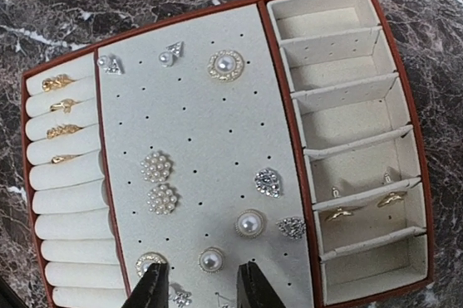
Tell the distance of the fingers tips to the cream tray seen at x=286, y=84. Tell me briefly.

Around 0.085m, I'd say.

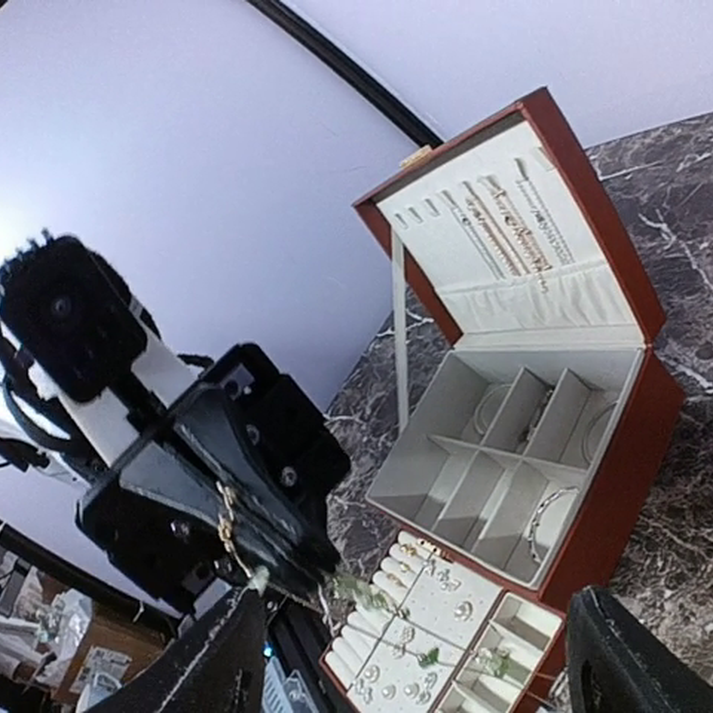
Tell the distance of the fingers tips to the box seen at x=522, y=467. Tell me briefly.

Around 0.283m, I'd say.

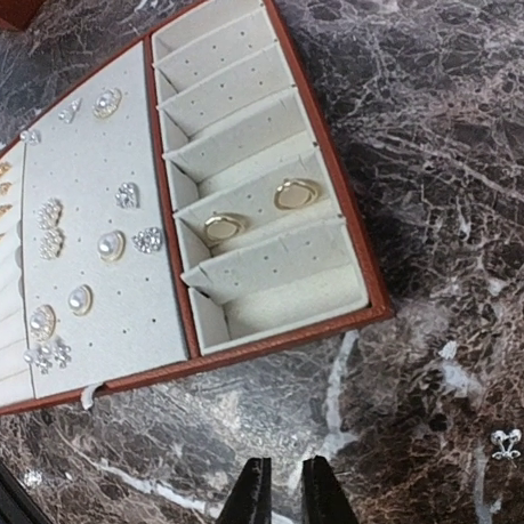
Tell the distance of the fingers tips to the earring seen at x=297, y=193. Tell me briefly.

Around 0.083m, I'd say.

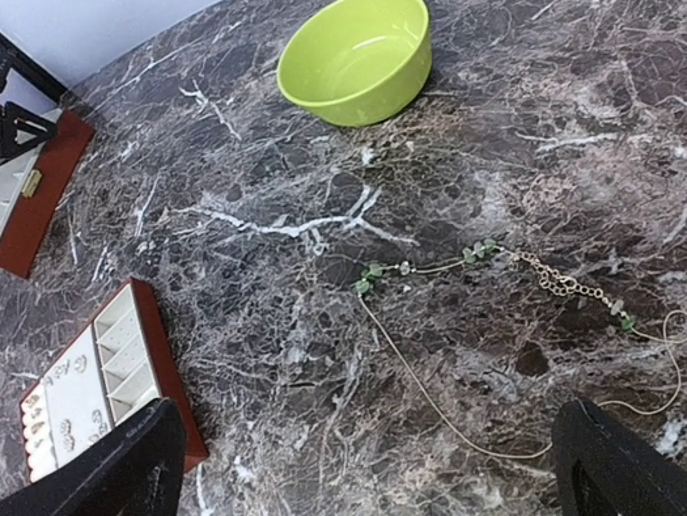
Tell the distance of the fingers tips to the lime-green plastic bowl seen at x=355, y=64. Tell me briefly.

Around 0.287m, I'd say.

